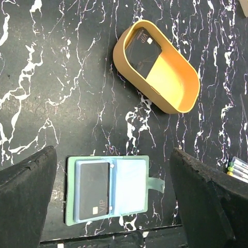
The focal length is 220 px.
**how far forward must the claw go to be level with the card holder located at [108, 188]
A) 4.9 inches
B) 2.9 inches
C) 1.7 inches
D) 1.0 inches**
B

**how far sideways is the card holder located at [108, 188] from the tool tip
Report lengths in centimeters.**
Left 1.0 centimeters.

